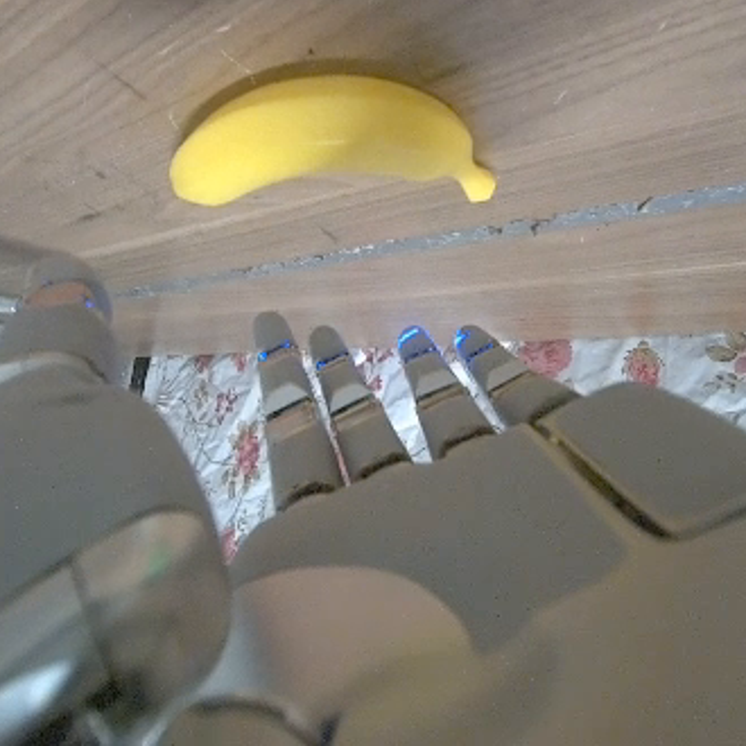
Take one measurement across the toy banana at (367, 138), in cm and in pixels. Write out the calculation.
Real size ≈ 12.4 cm
Edge pixels: (183, 140), (470, 138)
Size in the image = √((470 - 183)² + (140 - 138)²) = 287 px
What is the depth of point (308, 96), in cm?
18.9
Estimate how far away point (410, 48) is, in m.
0.190
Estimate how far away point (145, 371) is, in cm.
97.6
